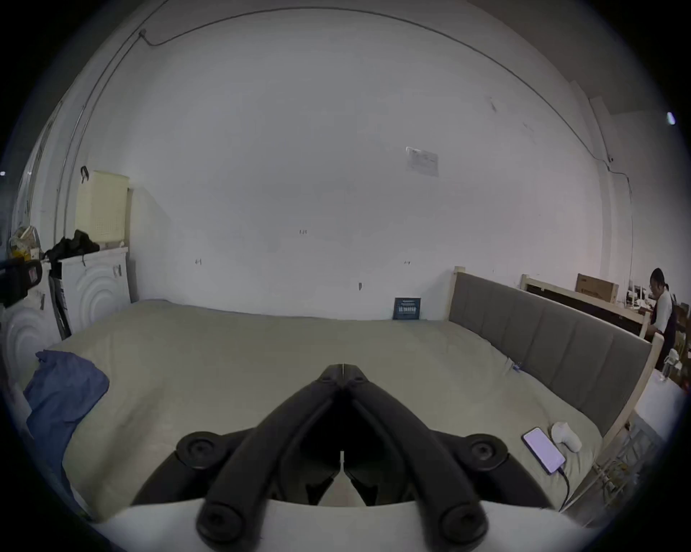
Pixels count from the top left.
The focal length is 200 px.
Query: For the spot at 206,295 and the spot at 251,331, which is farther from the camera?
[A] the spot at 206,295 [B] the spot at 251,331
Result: [A]
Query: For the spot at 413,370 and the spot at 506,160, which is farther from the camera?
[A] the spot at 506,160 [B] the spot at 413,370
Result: [A]
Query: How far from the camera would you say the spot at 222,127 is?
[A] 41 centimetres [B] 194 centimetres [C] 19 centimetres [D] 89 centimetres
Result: [D]
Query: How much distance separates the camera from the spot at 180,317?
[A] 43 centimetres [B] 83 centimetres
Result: [B]
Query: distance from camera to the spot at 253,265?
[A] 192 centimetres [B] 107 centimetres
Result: [B]
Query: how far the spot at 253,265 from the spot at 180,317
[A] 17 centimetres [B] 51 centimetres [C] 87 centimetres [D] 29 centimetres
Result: [B]
